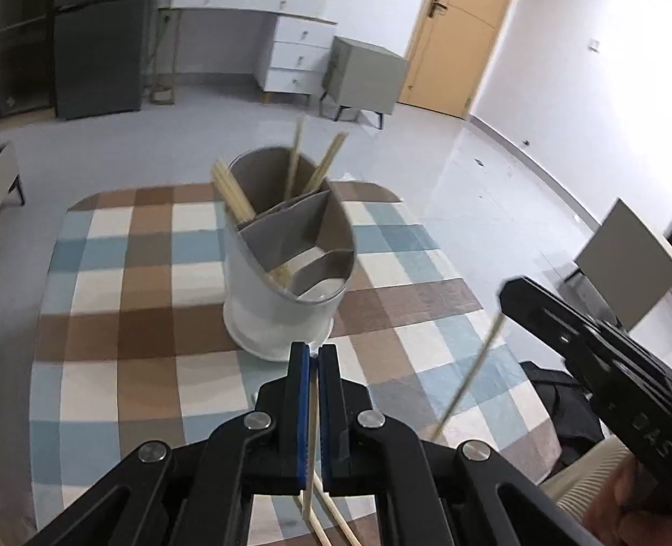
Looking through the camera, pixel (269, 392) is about 4 inches away.
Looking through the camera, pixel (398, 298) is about 17 inches away.
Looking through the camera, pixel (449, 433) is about 13 inches away.
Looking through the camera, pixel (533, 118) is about 90 inches away.
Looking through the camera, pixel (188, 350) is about 12 inches away.
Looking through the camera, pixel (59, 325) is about 11 inches away.
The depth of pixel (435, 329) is 16 inches.
